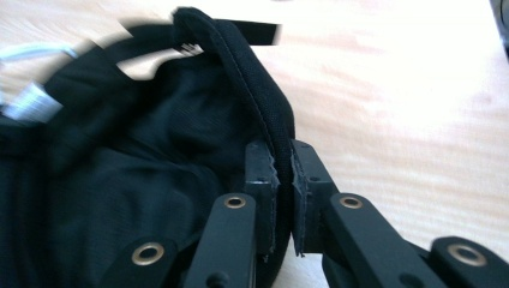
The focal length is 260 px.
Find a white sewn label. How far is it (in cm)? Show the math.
Pixel: (34, 107)
Endpoints: (19, 96), (44, 122)
Size in pixels = sqrt((44 - 19)**2 + (122 - 96)**2) = 36 px
Actual size ~ 2.2 cm
Distance = focal length * actual size / size in pixels = 260 * 2.2 / 36 = 15.9 cm
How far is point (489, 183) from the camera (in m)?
0.174
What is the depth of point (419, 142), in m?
0.196
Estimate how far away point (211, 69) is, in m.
0.174
